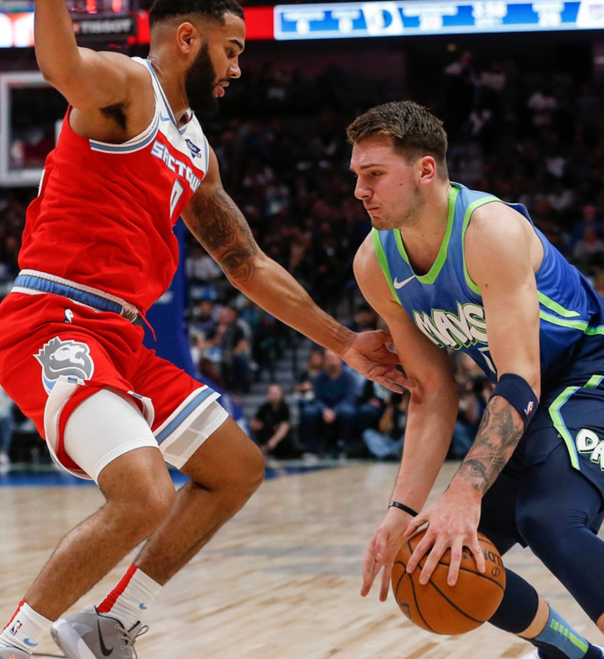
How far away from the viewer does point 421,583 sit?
10.5 feet

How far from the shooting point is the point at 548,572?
21.3ft

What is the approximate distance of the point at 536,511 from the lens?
335cm

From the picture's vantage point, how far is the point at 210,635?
503 centimetres

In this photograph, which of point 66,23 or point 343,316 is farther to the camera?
point 343,316

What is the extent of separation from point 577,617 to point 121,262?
274 cm

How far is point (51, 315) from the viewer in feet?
11.8

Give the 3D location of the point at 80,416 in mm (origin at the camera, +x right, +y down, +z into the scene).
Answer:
(-630, 248, 3428)

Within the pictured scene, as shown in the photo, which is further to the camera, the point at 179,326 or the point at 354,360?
the point at 179,326

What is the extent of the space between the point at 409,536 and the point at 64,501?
299 inches

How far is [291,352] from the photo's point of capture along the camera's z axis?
659 inches

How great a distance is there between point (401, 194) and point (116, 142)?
87 centimetres

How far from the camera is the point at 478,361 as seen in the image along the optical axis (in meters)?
3.90

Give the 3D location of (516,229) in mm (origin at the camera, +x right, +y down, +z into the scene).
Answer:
(623, -290, 3448)

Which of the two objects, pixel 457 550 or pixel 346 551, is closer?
pixel 457 550

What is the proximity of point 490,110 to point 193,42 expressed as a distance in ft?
65.2

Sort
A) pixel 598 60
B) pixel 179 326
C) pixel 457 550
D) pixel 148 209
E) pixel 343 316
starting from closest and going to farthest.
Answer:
pixel 457 550 < pixel 148 209 < pixel 179 326 < pixel 343 316 < pixel 598 60

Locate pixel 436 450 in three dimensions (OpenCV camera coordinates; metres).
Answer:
(0.42, 0.38, 3.71)

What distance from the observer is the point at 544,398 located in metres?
3.68

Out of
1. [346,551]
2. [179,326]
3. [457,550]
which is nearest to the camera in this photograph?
[457,550]

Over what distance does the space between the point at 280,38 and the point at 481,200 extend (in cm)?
1777

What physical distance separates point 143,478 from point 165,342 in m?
7.86

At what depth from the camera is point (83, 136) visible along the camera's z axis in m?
3.60
